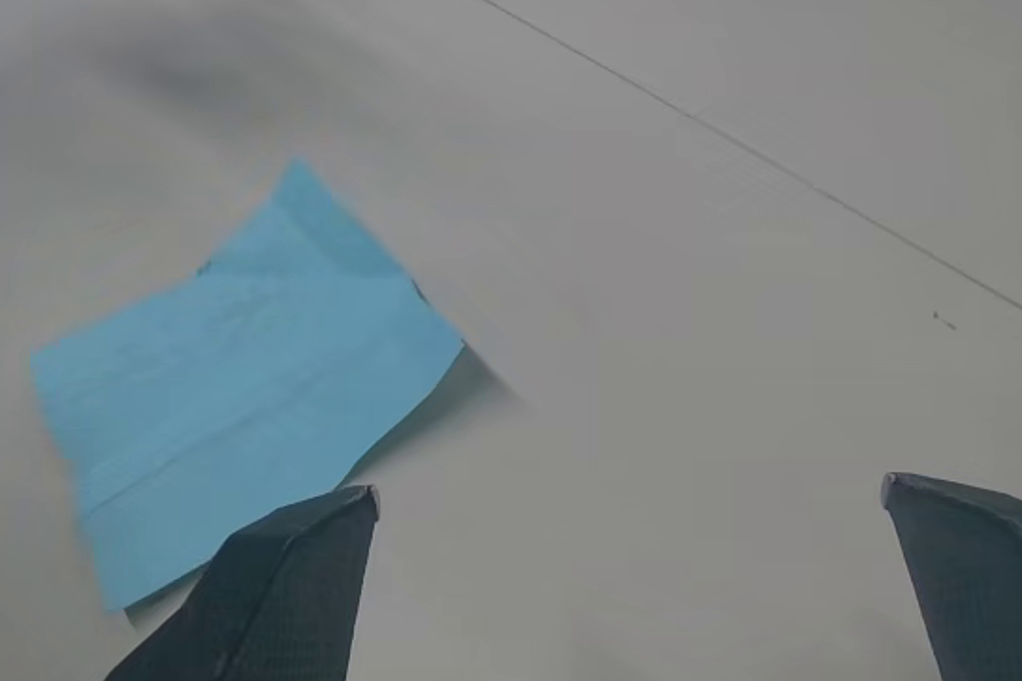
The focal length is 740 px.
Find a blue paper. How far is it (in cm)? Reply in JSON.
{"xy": [226, 399], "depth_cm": 23.7}
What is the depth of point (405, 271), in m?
0.259
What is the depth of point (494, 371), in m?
0.236
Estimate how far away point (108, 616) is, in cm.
20.2
